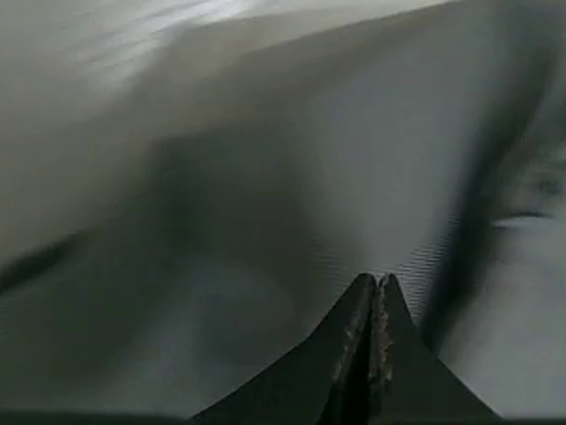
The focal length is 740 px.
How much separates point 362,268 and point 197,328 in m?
0.041

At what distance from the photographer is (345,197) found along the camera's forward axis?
0.166 m

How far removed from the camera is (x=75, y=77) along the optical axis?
0.433ft

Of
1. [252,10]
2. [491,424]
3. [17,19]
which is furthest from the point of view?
[252,10]

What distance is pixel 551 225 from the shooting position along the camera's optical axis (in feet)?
0.687

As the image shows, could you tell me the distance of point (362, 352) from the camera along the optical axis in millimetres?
108

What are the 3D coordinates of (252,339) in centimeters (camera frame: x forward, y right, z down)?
(17.1, -0.6, 2.9)

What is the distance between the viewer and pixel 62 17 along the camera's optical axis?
0.126 m

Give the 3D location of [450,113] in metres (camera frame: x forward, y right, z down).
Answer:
(0.175, 0.041, -0.024)

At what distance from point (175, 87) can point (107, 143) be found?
0.053 feet

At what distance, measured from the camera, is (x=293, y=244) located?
6.49 inches

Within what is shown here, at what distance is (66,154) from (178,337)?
4.6 cm

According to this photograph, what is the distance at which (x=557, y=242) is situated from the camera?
8.50 inches

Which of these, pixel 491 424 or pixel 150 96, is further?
pixel 150 96

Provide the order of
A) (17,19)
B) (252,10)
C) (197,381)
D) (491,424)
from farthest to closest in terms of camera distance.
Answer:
(197,381) > (252,10) > (17,19) > (491,424)

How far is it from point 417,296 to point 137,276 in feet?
0.248

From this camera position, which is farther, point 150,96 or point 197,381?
point 197,381

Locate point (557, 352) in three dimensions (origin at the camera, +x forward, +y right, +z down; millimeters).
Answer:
(249, 96, 50)

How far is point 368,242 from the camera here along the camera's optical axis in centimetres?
17.5

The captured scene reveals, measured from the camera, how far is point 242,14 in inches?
5.67

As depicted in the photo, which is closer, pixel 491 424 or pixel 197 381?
pixel 491 424

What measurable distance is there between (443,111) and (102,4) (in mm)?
83

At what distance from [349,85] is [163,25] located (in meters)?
0.041
